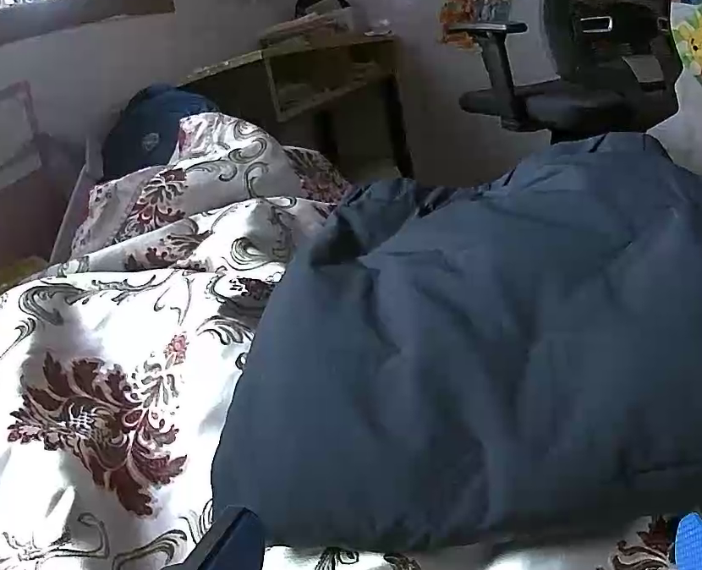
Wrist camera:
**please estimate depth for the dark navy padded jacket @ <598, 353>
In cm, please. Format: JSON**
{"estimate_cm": 20.0}

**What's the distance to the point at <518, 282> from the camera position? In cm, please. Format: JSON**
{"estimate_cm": 23.5}

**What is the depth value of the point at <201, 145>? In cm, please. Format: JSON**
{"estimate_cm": 78.6}

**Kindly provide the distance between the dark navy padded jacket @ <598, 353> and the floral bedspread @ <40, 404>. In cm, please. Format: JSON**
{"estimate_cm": 35.1}

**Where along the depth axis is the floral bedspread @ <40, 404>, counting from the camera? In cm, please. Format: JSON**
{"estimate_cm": 31.3}

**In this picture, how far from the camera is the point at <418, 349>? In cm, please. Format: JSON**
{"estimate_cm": 22.9}

